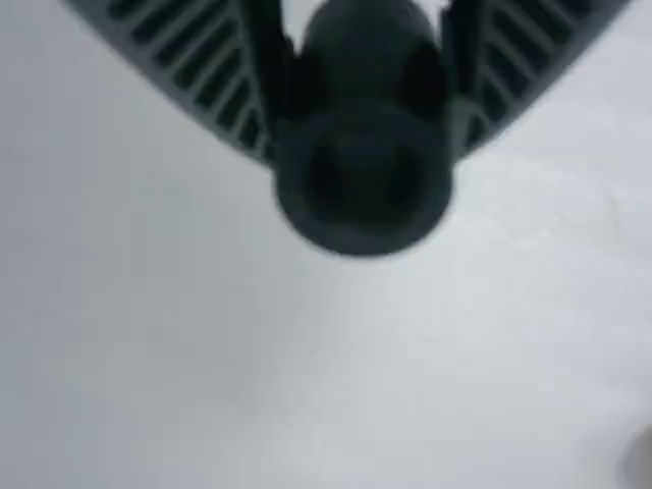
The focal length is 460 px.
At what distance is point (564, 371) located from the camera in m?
0.173

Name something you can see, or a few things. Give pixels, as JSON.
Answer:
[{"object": "dark sleeve", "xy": [361, 200]}]

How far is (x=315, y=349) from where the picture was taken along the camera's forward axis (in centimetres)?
18.3

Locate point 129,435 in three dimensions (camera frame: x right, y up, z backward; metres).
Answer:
(-0.085, -0.078, -0.189)

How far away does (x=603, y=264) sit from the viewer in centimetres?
17.3

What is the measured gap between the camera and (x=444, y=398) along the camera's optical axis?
0.583ft

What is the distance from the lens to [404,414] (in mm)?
179

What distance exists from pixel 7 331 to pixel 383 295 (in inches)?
6.26

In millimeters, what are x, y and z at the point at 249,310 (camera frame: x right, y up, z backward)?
(-36, -26, -186)

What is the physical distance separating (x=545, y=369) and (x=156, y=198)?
0.167 m

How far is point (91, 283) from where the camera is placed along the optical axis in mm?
191

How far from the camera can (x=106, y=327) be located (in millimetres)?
190

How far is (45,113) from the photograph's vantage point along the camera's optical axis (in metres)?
0.195

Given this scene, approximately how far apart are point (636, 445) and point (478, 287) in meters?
0.081

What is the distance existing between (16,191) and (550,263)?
0.220 meters
